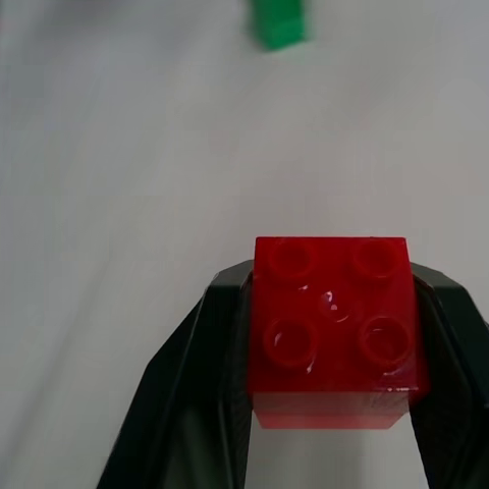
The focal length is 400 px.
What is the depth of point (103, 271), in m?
0.17
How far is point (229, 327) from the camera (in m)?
0.07
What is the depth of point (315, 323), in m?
0.07
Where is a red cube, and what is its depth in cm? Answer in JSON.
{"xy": [337, 362], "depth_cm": 7.1}
